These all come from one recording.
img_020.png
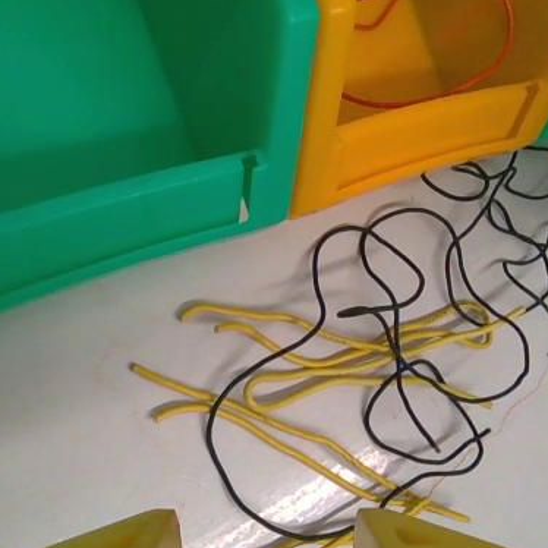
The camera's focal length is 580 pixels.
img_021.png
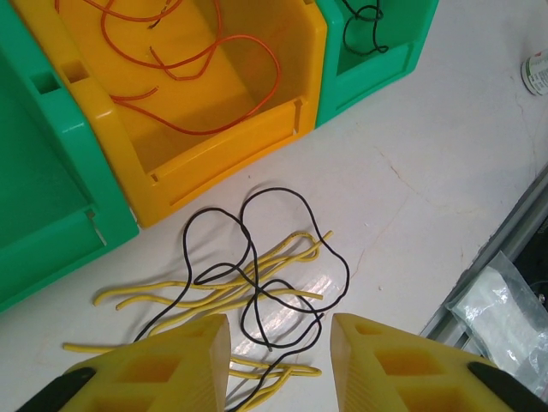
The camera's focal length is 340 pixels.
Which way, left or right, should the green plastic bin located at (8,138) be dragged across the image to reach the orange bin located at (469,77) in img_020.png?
right

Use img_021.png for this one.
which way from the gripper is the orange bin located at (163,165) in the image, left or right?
left

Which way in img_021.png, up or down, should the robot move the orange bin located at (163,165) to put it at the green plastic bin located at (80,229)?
down

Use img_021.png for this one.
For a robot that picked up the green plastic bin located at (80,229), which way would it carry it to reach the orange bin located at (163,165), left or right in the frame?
right

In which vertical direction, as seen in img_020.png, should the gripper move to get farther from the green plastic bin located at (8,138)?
down

